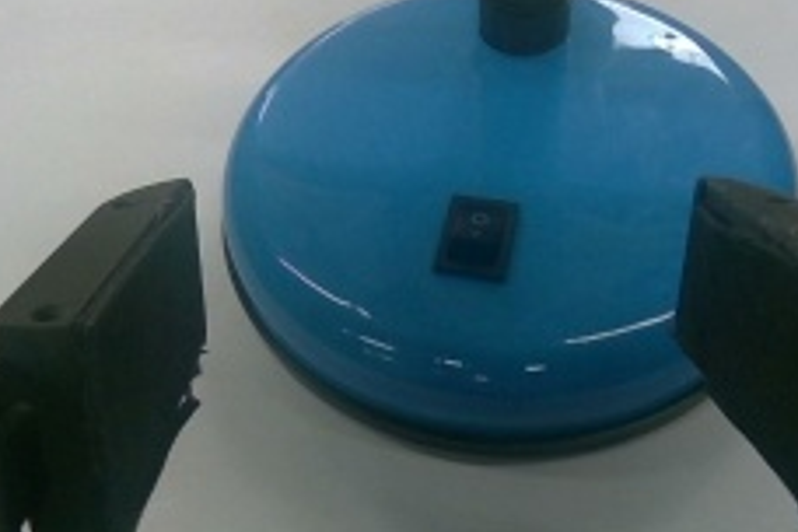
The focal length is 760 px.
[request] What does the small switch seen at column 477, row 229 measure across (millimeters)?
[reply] Maybe 15 millimeters.
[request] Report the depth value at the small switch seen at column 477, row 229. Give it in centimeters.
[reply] Maybe 16.5 centimeters.
